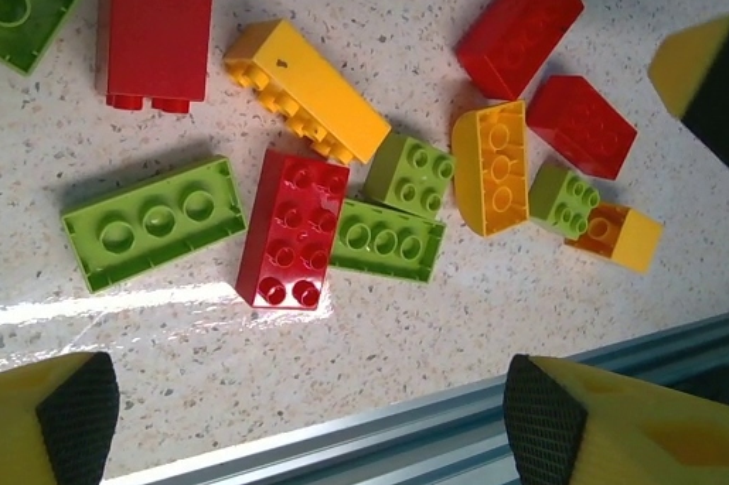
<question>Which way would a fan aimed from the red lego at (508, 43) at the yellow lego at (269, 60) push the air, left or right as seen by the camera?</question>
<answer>Left.</answer>
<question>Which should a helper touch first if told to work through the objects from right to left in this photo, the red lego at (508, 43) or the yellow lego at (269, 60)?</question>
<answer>The red lego.</answer>
